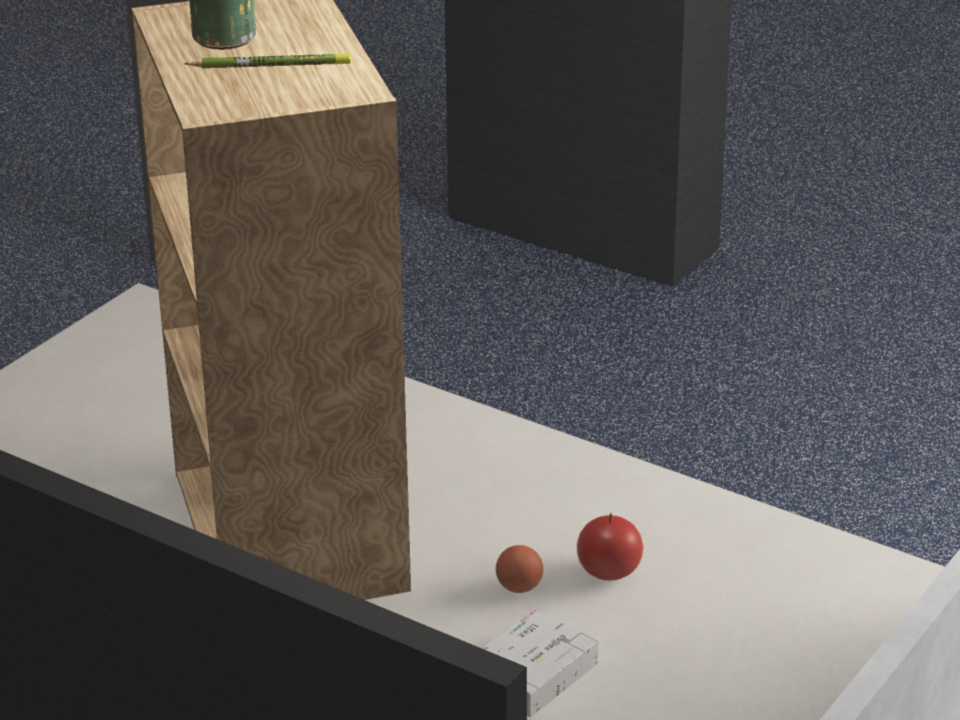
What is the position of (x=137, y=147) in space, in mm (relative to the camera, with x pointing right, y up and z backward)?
(-675, 419, -4556)

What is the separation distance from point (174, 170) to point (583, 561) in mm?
504

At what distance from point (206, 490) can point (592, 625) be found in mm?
412

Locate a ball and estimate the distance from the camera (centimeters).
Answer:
[519,568], 203.8 centimeters

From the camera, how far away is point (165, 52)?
189.9 cm

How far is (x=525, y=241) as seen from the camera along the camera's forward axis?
4.211 meters

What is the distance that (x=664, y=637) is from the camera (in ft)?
6.588

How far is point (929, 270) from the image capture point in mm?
4108

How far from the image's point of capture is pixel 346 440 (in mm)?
1965

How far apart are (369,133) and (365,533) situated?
1.262 ft

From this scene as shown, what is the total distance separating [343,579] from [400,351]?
232 mm

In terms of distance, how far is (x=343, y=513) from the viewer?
2003 millimetres

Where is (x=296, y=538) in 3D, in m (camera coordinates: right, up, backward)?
(-0.159, -0.155, -2.002)

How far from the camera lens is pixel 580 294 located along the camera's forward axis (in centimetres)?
404.6

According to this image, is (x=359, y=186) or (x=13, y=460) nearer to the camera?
(x=13, y=460)

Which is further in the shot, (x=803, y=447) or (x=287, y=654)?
(x=803, y=447)

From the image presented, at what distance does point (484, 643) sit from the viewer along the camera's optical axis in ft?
6.573

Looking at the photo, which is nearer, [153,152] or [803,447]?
[153,152]

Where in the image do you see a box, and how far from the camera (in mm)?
(546, 655), 1947 mm
